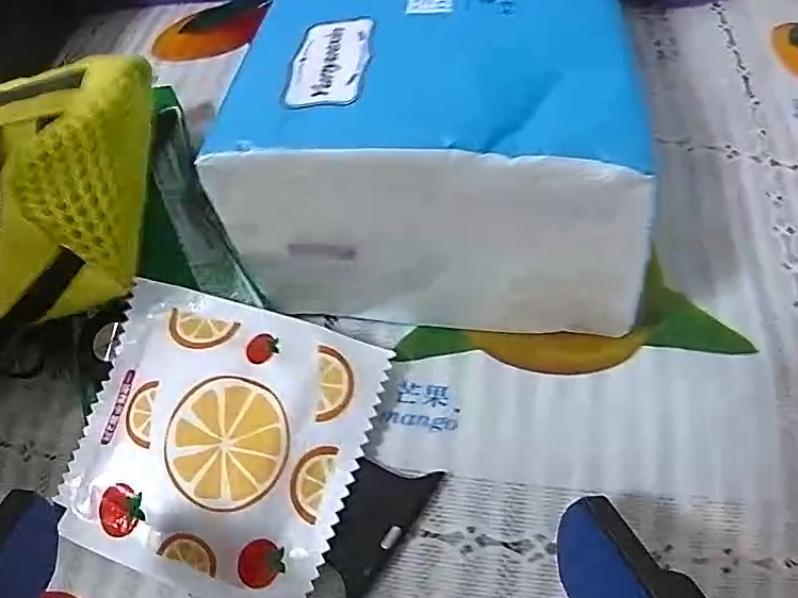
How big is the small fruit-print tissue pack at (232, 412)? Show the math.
Physical size: about 6.4 cm
Endpoints: (170, 582), (270, 311)
Size in the image = sqrt((270 - 170)^2 + (582 - 311)^2) = 289 px
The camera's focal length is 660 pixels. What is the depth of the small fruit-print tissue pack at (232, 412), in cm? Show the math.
Distance = focal length * physical size / size in the image = 660 * 6.4 / 289 = 14.6 cm
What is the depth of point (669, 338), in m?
0.137
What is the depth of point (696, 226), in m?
0.152
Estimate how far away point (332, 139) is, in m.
0.114
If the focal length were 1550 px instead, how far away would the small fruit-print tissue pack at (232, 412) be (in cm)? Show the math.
Distance = focal length * physical size / size in the image = 1550 * 6.4 / 289 = 34.3 cm
